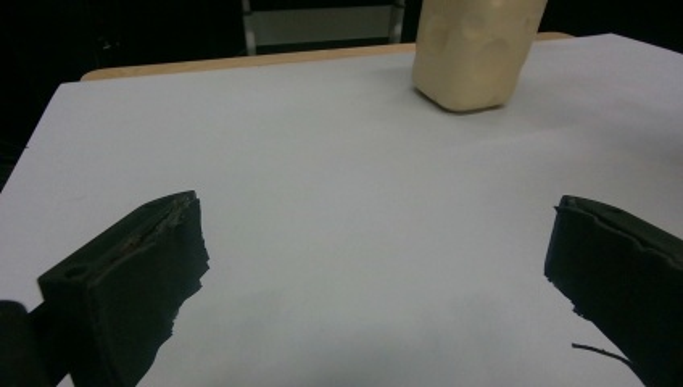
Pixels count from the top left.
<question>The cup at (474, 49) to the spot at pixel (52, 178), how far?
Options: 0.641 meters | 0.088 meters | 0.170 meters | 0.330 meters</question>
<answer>0.330 meters</answer>
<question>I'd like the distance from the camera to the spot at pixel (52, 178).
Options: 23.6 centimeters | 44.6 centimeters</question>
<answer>23.6 centimeters</answer>
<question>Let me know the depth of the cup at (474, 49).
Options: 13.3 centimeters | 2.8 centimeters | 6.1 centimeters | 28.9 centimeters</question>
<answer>28.9 centimeters</answer>
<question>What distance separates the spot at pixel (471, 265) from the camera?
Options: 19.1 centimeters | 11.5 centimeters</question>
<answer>19.1 centimeters</answer>
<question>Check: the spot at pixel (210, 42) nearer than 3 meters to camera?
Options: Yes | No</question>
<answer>Yes</answer>
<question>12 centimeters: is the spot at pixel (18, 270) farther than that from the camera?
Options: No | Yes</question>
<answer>Yes</answer>
